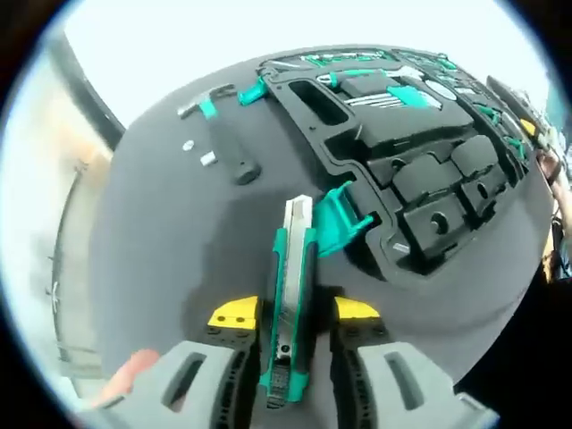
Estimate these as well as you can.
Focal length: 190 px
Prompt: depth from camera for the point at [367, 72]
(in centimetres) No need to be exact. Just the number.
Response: 19

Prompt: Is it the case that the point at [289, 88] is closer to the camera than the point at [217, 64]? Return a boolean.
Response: True

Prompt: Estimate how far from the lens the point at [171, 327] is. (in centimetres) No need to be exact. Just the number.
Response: 12

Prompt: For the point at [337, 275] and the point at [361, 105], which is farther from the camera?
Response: point at [361, 105]

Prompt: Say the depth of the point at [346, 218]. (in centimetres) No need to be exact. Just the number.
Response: 12

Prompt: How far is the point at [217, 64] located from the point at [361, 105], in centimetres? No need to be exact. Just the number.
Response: 44

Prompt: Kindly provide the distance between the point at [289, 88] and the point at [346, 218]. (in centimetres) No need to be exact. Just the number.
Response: 16

